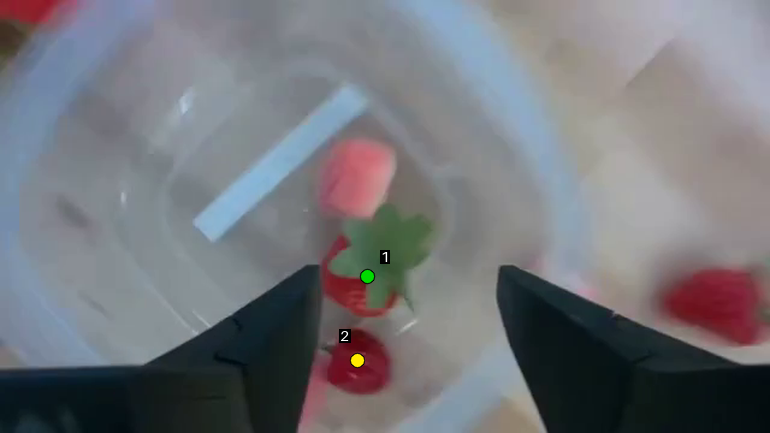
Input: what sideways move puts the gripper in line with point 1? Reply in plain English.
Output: I need to move sideways to line up with point 1, and the move is 17 millimeters to the left.
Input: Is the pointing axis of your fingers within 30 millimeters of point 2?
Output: nope
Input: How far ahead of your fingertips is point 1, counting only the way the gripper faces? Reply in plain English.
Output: Along where the gripper points, the separation between its tips and point 1 is 36 millimeters.
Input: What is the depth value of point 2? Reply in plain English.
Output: The depth at point 2 is 160 millimeters.
